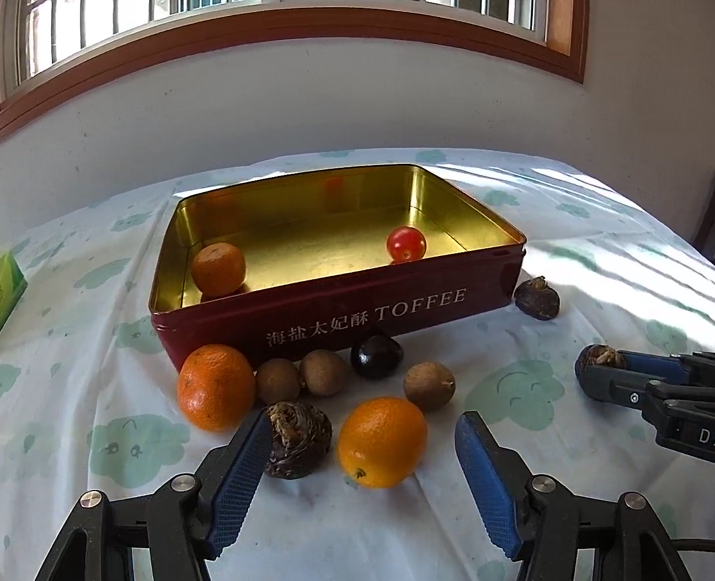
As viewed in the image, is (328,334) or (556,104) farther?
(556,104)

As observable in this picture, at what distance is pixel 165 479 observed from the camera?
0.124 meters

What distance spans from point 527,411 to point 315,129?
623 millimetres

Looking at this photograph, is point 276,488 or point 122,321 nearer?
point 276,488

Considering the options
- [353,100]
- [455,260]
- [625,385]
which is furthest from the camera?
[353,100]

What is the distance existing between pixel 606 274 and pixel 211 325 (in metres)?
0.338

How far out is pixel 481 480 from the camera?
81mm

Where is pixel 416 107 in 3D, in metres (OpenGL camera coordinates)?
(0.122, 0.389, -0.634)

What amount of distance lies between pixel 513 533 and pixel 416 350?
0.458 feet

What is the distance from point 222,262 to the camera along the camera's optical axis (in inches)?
8.70

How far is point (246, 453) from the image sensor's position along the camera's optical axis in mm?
86

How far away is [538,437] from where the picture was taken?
0.470ft

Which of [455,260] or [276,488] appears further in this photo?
[455,260]

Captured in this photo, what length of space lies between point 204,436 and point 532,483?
0.146 m

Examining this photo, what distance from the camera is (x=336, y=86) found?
1.882ft

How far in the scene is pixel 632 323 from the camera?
212mm

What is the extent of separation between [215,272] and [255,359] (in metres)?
0.079

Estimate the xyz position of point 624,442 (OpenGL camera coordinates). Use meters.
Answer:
(0.152, -0.081, -0.132)

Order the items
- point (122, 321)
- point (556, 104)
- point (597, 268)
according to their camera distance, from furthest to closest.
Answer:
point (556, 104) → point (597, 268) → point (122, 321)

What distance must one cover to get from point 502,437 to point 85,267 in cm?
40.6

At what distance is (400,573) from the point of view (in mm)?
96

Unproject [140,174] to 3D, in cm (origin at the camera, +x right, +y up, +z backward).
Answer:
(-43.3, 24.6, -55.3)

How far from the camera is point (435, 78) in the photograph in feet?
1.970
